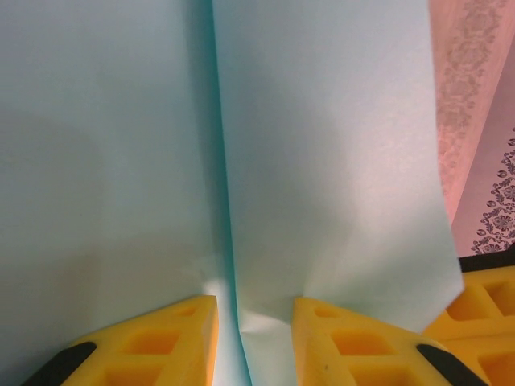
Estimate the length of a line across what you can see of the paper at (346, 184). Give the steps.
Real span ≈ 5.9 cm
Edges: (229, 195), (438, 176)
Apparent span = √((438 − 229)² + (195 − 176)²) = 210 px
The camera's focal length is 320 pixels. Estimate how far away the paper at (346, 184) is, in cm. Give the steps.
Depth = focal length × real span ÷ apparent span = 320 × 5.9 ÷ 210 = 9.0 cm
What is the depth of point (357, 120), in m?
0.083
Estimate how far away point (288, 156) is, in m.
0.084
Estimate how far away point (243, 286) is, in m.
0.097
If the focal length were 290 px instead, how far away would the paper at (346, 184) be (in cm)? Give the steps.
Depth = focal length × real span ÷ apparent span = 290 × 5.9 ÷ 210 = 8.1 cm
